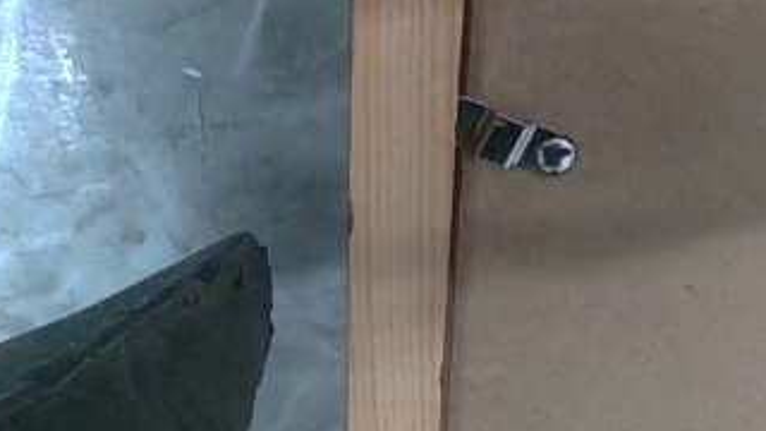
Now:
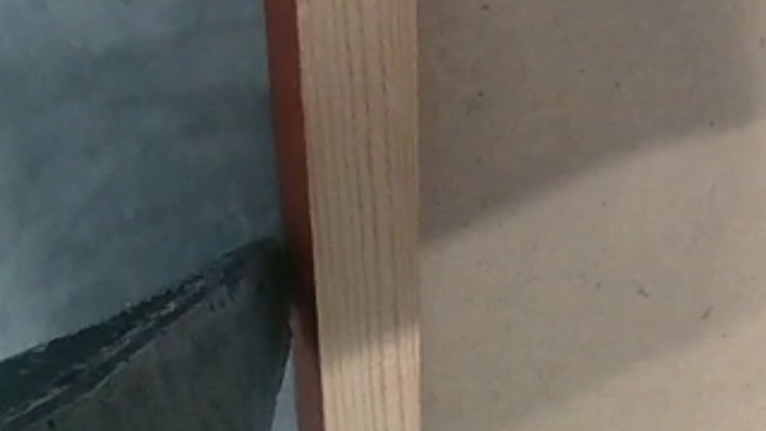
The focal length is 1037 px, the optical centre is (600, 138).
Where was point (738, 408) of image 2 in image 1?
out of view
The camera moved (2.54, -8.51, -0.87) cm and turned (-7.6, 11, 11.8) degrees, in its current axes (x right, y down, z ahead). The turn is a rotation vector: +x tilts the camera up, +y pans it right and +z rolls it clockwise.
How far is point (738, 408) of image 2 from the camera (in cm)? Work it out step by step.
Match in image 1: out of view, so can't triangulate
Estimated depth ≈ 21.5 cm
